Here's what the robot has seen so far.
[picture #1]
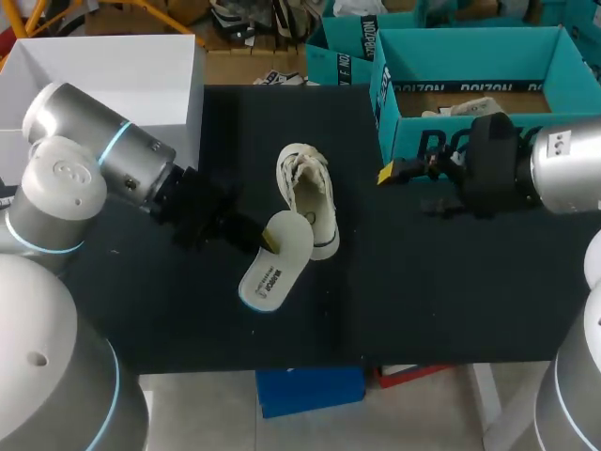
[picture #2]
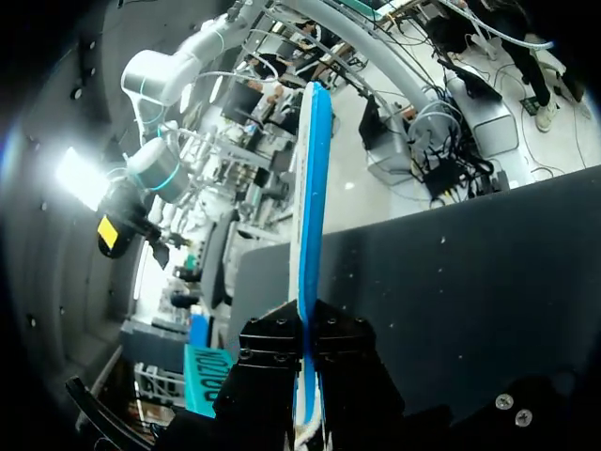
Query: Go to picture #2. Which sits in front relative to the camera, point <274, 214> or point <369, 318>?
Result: Point <369, 318>.
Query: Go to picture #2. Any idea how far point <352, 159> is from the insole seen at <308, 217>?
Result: 64.7 inches.
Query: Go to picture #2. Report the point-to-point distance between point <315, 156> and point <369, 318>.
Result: 7.5 inches.
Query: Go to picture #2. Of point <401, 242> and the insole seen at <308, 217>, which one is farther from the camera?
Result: Point <401, 242>.
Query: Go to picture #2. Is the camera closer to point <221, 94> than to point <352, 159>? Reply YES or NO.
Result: NO.
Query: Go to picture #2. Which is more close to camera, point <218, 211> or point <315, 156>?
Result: Point <315, 156>.
